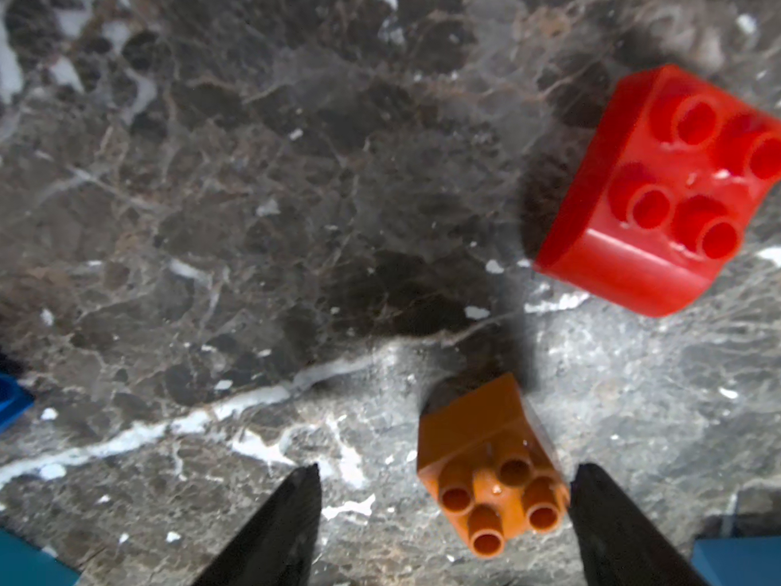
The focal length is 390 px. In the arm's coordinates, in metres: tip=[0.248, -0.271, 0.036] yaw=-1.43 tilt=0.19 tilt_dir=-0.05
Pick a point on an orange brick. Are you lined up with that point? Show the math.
Orange brick: pixel (489, 475)
Where the gripper would land: (440, 468)
Offset right in the image ≈ 0.013 m
Offset up in the image ≈ 0.000 m
Image right, in the arm's axes = (cos(yaw), sin(yaw)) = (cos(-1.43), sin(-1.43)) = (0.140, -0.990)
Image up, in the arm's axes = (-sin(yaw), cos(yaw)) = (0.990, 0.140)
Move = offset right × image right + offset up × image up = 0.013 × (0.140, -0.990) + 0.000 × (0.990, 0.140) = (0.002, -0.013) m
Goal = tip + move = (0.248, -0.271) + (0.002, -0.013) = (0.250, -0.284) m
Distance to move = √(0.002² + (-0.013)²) = 0.013 m
Lined up (within 0.02 m)? 0.013 < 0.02, so yes
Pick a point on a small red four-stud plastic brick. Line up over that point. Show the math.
Small red four-stud plastic brick: pixel (688, 156)
Where the gripper would land: (440, 468)
Offset right in the image ≈ 0.051 m
Offset up in the image ≈ 0.073 m
Image right, in the arm's axes = (cos(yaw), sin(yaw)) = (cos(-1.43), sin(-1.43)) = (0.140, -0.990)
Image up, in the arm's axes = (-sin(yaw), cos(yaw)) = (0.990, 0.140)
Move = offset right × image right + offset up × image up = 0.051 × (0.140, -0.990) + 0.073 × (0.990, 0.140) = (0.079, -0.040) m
Goal = tip + move = (0.248, -0.271) + (0.079, -0.040) = (0.327, -0.311) m
Distance to move = √(0.079² + (-0.040)²) = 0.089 m
Lined up already (within 0.02 m)? 0.089 ≥ 0.02, so no
